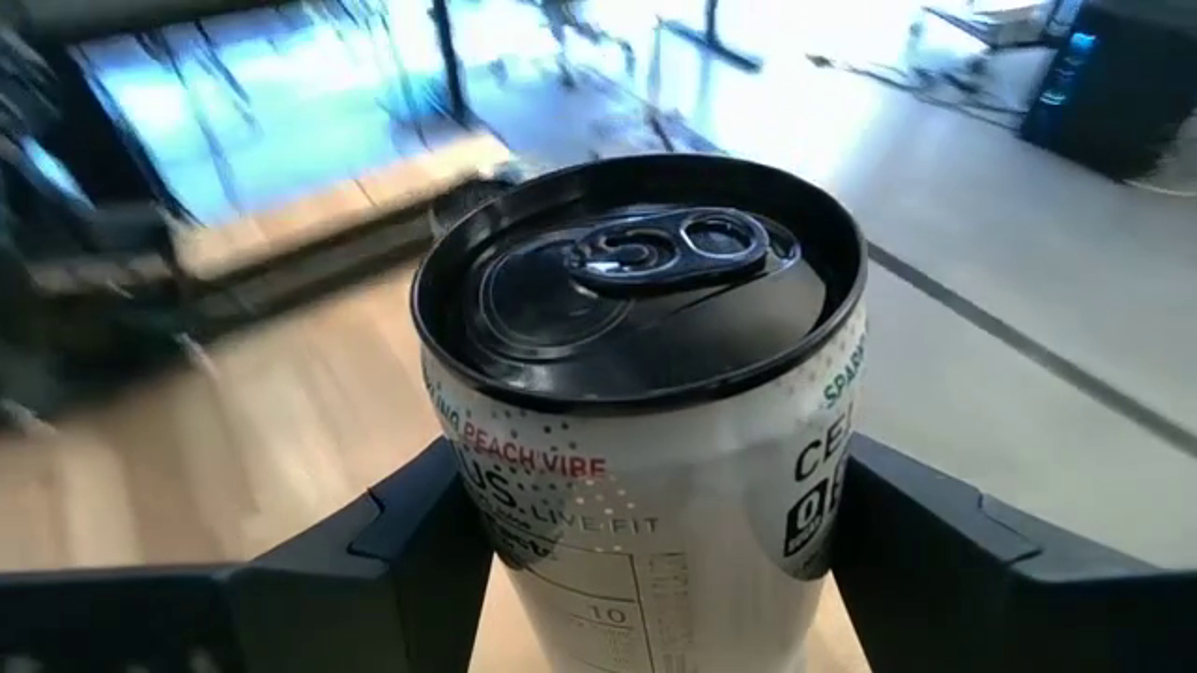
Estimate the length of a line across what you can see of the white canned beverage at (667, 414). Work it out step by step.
Real span ~ 4.8 cm
Endpoints: (436, 414), (851, 414)
Span in pixels = 851 - 436 = 415 px
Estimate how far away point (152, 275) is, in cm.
30.4
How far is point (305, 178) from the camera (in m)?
2.30
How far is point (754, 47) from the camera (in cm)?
305.3
